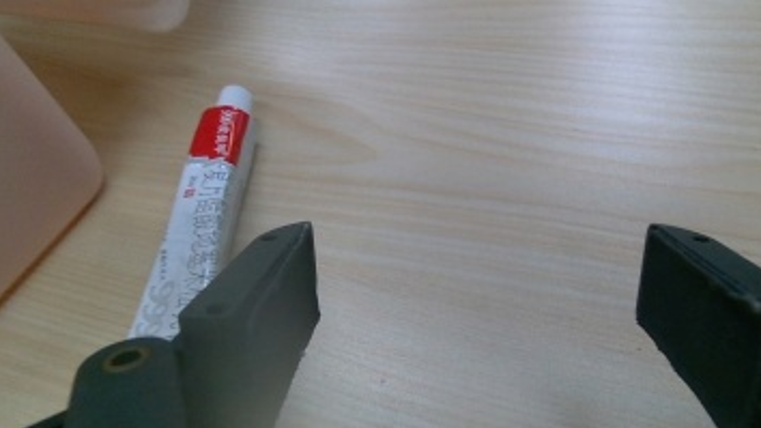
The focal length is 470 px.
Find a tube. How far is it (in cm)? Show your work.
Location: (200, 216)
Edges: (172, 207), (235, 228)
Apparent size = √((235 - 172)² + (228 - 207)²) = 66 px
Physical size ≈ 2.2 cm
Distance = focal length × physical size / apparent size = 470 × 2.2 / 66 = 15.7 cm
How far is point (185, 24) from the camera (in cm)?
26.9
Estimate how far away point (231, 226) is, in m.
0.166
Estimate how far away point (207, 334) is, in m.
0.064
